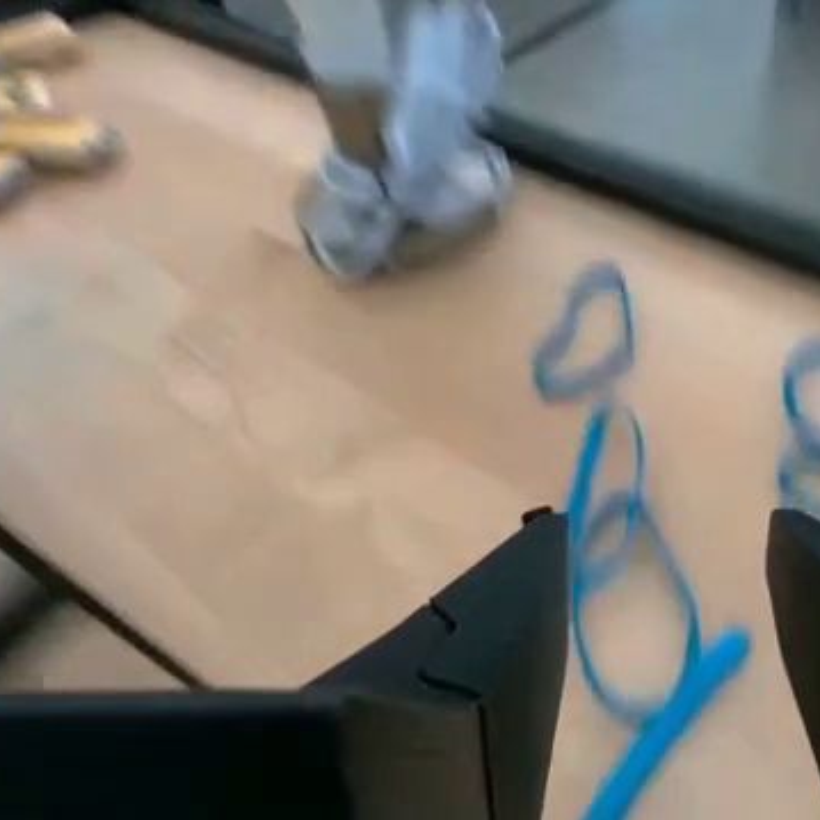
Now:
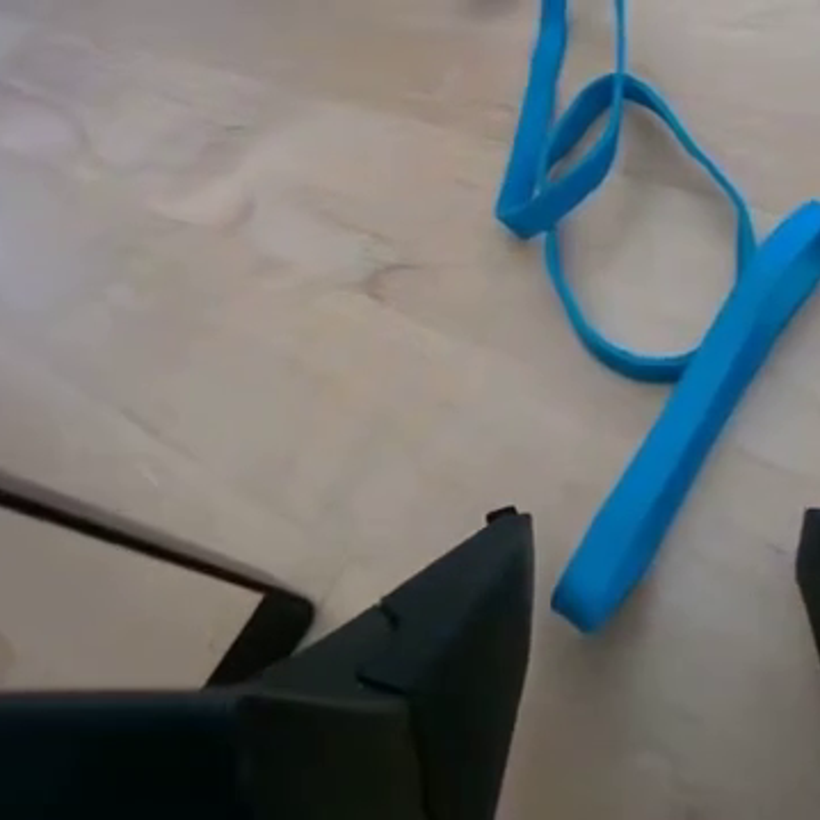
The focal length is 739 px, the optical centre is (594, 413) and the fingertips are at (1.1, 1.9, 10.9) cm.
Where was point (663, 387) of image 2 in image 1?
[637, 726]
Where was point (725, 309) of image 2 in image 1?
[679, 687]
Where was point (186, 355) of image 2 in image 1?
[314, 615]
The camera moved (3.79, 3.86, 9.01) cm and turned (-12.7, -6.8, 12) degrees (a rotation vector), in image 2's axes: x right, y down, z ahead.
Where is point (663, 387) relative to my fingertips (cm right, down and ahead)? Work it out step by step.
In image 1: (637, 726)
Lens distortion: small
Corrected for the turn = (637, 726) rotated by (12.7, 6.8, -12) degrees = (765, 528)
Shift in y = 528 − 387 = 141 px
Pixels from centre = 528 − 413 = 115 px
Depth = (focal length × move down − pixels from centre × move ahead) ÷ shift = (739 × 3.86 − 115 × 9.01) ÷ 141 = (2852.54 − 1036.15) ÷ 141 = 1816.39 ÷ 141 = 12.9 cm
Right of the camera = (x − centre x) × depth ÷ focal length = (663 − 594) × 12.9 ÷ 739 = 1.2 cm
Down from the camera = (y − centre y) × depth ÷ focal length = (387 − 413) × 12.9 ÷ 739 = -0.5 cm
From the fingertips = (right, down, depth) − fingertips = (1.2, -0.5, 12.9) − (1.1, 1.9, 10.9) = (0.1, -2.4, 2.0) cm
Is that point where the fingertips would close? no
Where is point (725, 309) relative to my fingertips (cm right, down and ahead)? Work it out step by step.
In image 1: (679, 687)
Lens distortion: small
Corrected for the turn = (679, 687) rotated by (12.7, 6.8, -12) degrees = (800, 486)
Shift in y = 486 − 309 = 177 px
Pixels from centre = 486 − 413 = 73 px
Depth = (focal length × move down − pixels from centre × move ahead) ÷ shift = (739 × 3.86 − 73 × 9.01) ÷ 177 = (2852.54 − 657.73) ÷ 177 = 2194.81 ÷ 177 = 12.4 cm
Right of the camera = (x − centre x) × depth ÷ focal length = (725 − 594) × 12.4 ÷ 739 = 2.2 cm
Down from the camera = (y − centre y) × depth ÷ focal length = (309 − 413) × 12.4 ÷ 739 = -1.7 cm
From the fingertips = (right, down, depth) − fingertips = (2.2, -1.7, 12.4) − (1.1, 1.9, 10.9) = (1.1, -3.6, 1.5) cm
Is that point where the fingertips would close? no
